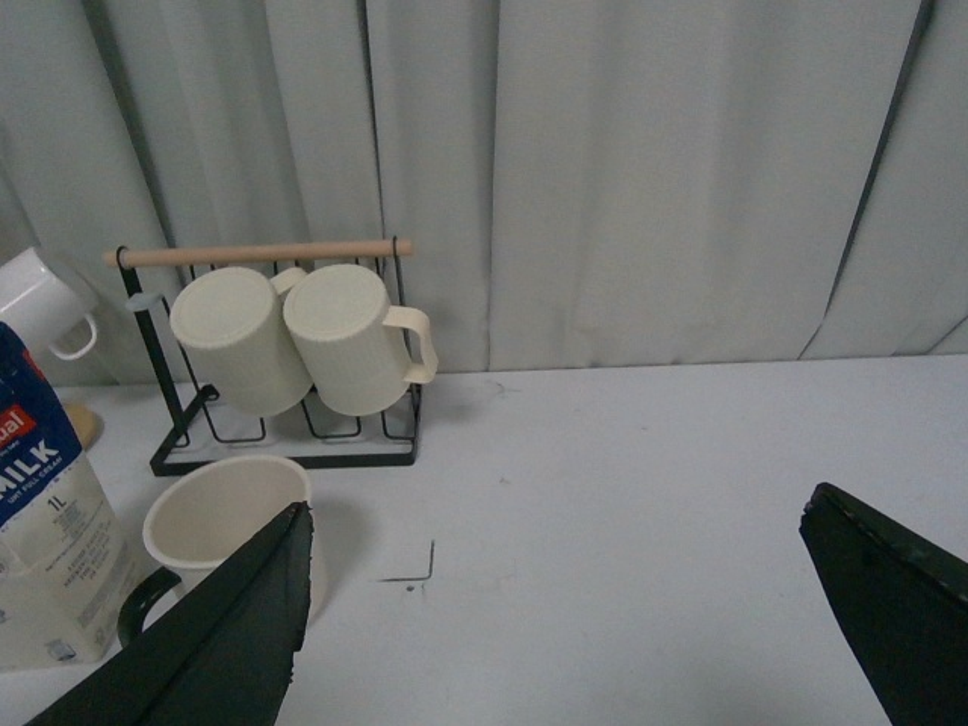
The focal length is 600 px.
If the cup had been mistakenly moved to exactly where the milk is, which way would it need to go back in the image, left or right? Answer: right
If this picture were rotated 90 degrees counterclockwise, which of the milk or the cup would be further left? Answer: the cup
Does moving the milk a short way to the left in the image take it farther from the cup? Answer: yes
